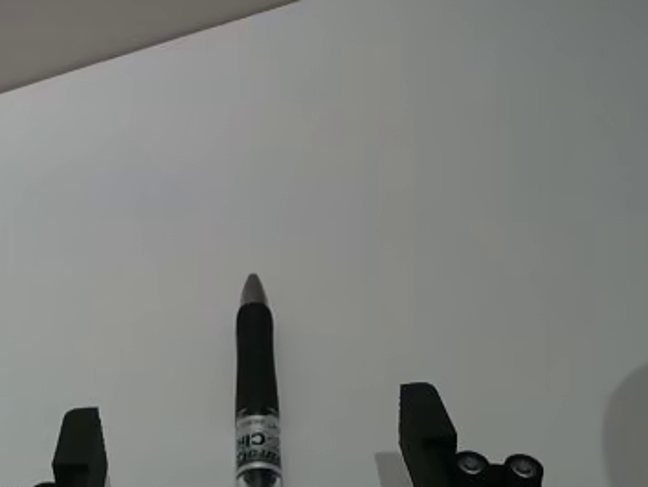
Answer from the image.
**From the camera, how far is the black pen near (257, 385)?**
8.3 in or so.

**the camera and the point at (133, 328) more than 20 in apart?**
No.

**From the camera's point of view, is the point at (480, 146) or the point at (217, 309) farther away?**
The point at (480, 146) is the farther one.

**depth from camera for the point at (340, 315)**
Estimated at 9.8 in.

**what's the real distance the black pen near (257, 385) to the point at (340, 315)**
Close to 1.9 in.

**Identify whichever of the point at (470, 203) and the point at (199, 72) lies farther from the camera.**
My answer is the point at (199, 72).

